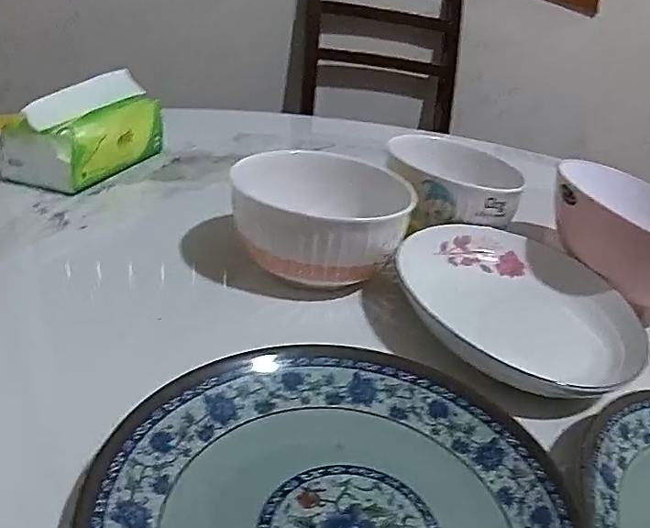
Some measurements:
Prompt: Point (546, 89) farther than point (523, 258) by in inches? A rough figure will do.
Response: 35 inches.

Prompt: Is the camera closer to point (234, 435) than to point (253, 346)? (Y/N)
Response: Y.

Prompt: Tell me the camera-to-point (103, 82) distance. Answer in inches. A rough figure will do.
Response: 19 inches.

